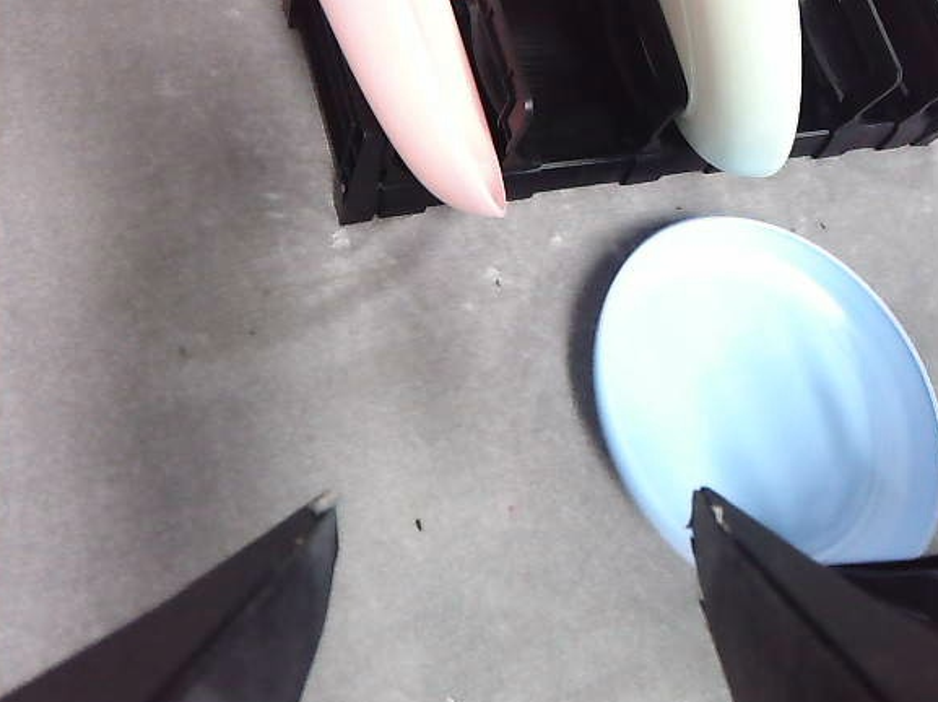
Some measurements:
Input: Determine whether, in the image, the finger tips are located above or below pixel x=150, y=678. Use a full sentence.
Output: In the image, the finger tips are above pixel x=150, y=678.
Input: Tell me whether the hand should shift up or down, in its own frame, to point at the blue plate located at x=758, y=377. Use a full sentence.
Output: In the end effector's frame, the vertical direction toward the blue plate located at x=758, y=377 is down.
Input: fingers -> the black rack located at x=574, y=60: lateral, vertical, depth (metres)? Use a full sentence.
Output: The hand-frame displacement from the fingertips to the black rack located at x=574, y=60 is 0.031m right, 0.071m up and 0.334m forward.
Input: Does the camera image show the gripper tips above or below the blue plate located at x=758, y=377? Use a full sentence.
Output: In the camera image, the gripper tips are below the blue plate located at x=758, y=377.
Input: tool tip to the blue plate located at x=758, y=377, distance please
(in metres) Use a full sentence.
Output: The blue plate located at x=758, y=377 sits 0.312m from the gripper's fingertips.
